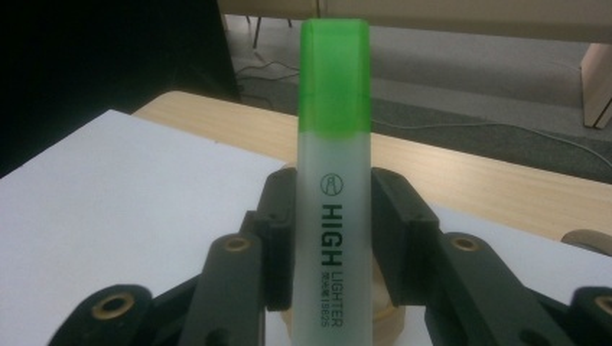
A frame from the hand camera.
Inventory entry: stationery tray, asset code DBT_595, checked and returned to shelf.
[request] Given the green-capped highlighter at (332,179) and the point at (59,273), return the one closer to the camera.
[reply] The green-capped highlighter at (332,179).
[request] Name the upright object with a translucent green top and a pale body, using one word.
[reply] Highlighter
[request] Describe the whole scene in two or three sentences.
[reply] A black gripper has its fingers on either side of an upright highlighter with a green cap, and a tan rounded object is partly hidden behind it. Below is a light wooden table mostly covered by a white sheet. In the background, cables run across a grey floor near some furniture.
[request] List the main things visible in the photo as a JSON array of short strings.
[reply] ["highlighter", "black gripper fingers", "tan rounded object", "white sheet", "wooden table", "cable", "grey floor"]
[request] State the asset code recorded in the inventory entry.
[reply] The asset code is DBT_595.
